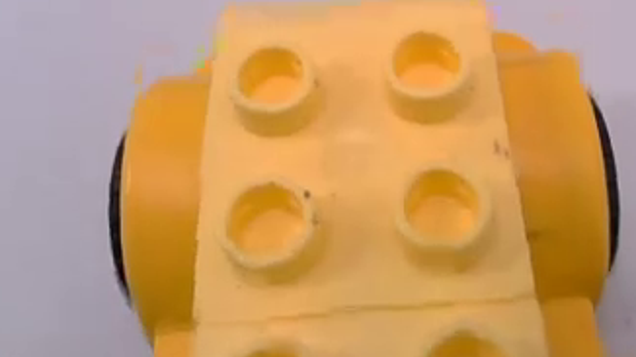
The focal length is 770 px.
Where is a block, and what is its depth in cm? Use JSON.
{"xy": [359, 188], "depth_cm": 7.6}
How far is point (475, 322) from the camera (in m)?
0.066
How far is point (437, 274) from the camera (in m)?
0.070
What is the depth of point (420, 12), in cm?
8.6
